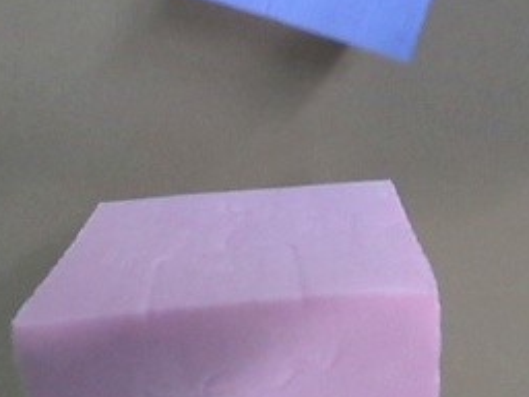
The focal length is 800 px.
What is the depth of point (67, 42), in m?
0.236
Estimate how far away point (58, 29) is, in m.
0.235
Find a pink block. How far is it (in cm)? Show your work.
Pixel: (230, 350)
Edge pixels: (27, 394), (437, 394)
Span in the image = 437 - 27 = 410 px
True span ≈ 5.8 cm
Depth = focal length · true span / span in the image = 800 · 5.8 / 410 = 11.3 cm
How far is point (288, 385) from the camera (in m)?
0.113
